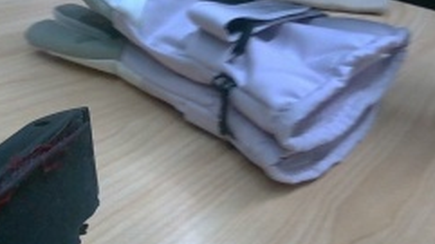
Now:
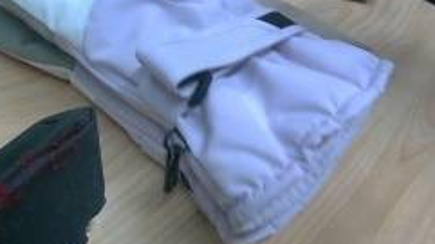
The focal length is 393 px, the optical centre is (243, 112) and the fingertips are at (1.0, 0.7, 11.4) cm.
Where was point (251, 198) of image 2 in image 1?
[296, 104]
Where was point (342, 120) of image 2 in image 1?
[371, 48]
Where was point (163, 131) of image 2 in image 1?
[208, 88]
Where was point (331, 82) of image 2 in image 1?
[356, 34]
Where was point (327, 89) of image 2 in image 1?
[354, 36]
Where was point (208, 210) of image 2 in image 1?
[255, 148]
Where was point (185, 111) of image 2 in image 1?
[230, 58]
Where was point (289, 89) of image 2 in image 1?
[321, 39]
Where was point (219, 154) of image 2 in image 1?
[264, 76]
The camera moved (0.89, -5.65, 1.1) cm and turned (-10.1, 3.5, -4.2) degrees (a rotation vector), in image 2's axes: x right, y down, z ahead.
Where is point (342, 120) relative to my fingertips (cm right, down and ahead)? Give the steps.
In image 1: (371, 48)
Lens distortion: small
With the camera's turn undone = (371, 48) rotated by (10.1, -3.5, 4.2) degrees = (357, -15)
Parallax in y = -15 − 120 = -135 px
Pixels from centre = -15 − 112 = -127 px
Depth = (focal length × move down − pixels from centre × move ahead) ÷ parallax = (393 × (-5.65) − (-127) × 1.1) ÷ (-135) = (-2220.45 − (-139.7)) ÷ (-135) = -2080.75 ÷ (-135) = 15.4 cm
Right of the camera = (x − centre x) × depth ÷ focal length = (342 − 243) × 15.4 ÷ 393 = 3.9 cm
Down from the camera = (y − centre y) × depth ÷ focal length = (120 − 112) × 15.4 ÷ 393 = 0.3 cm
Offset = (right, down, depth) − fingertips = (3.9, 0.3, 15.4) − (1.0, 0.7, 11.4) = (2.9, -0.4, 4.0) cm
Between the fingers? no
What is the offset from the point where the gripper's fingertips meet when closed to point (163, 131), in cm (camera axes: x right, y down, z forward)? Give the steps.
In image 1: (208, 88)
Lens distortion: small
With the camera's turn undone = (208, 88) rotated by (10.1, -3.5, 4.2) degrees = (187, 13)
Parallax in y = 13 − 131 = -118 px
Pixels from centre = 13 − 112 = -99 px
Depth = (focal length × move down − pixels from centre × move ahead) ÷ parallax = (393 × (-5.65) − (-99) × 1.1) ÷ (-118) = (-2220.45 − (-108.9)) ÷ (-118) = -2111.55 ÷ (-118) = 17.9 cm
Right of the camera = (x − centre x) × depth ÷ focal length = (163 − 243) × 17.9 ÷ 393 = -3.6 cm
Down from the camera = (y − centre y) × depth ÷ focal length = (131 − 112) × 17.9 ÷ 393 = 0.9 cm
Offset = (right, down, depth) − fingertips = (-3.6, 0.9, 17.9) − (1.0, 0.7, 11.4) = (-4.6, 0.2, 6.5) cm
Between the fingers? no
